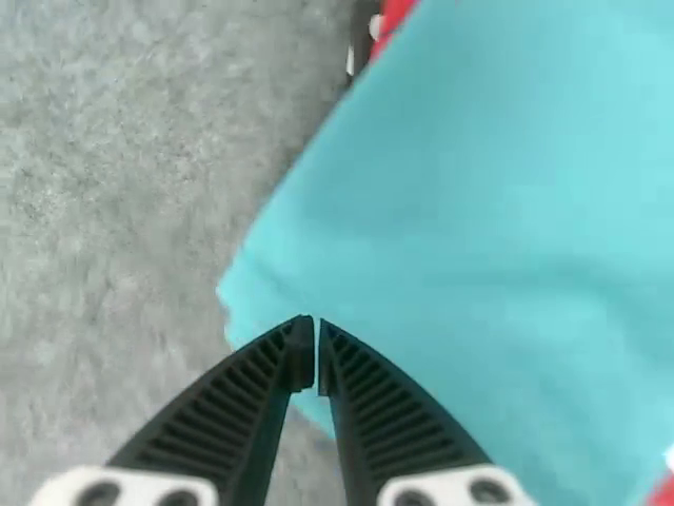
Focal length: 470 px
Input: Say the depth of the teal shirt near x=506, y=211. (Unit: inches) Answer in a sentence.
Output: Along the camera's viewing axis, the teal shirt near x=506, y=211 is 6.5 inches out.
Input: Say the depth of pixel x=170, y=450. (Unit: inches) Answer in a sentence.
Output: Along the camera's viewing axis, pixel x=170, y=450 is 3.3 inches out.
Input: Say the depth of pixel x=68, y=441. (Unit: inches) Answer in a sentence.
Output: Along the camera's viewing axis, pixel x=68, y=441 is 9.0 inches out.
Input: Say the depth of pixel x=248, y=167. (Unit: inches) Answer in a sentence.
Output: Along the camera's viewing axis, pixel x=248, y=167 is 8.2 inches out.
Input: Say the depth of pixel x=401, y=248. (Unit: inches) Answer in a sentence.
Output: Along the camera's viewing axis, pixel x=401, y=248 is 6.9 inches out.
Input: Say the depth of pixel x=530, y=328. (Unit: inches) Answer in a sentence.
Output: Along the camera's viewing axis, pixel x=530, y=328 is 6.6 inches out.
